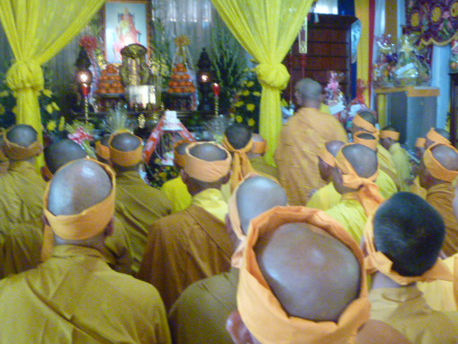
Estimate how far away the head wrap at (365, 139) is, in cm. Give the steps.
Edges: (353, 135), (378, 144)
True span ~ 18.1 cm
Span in the image = sqrt((378 - 353)**2 + (144 - 135)**2) = 27 px
Focal length ~ 580 px
Depth = focal length * true span / span in the image = 580 * 18.1 / 27 = 388.8 cm
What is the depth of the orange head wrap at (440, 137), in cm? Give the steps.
Edges: (426, 143), (451, 143)
True span ~ 18.3 cm
Span in the image = 451 - 426 = 25 px
Depth = focal length * true span / span in the image = 580 * 18.3 / 25 = 424.6 cm
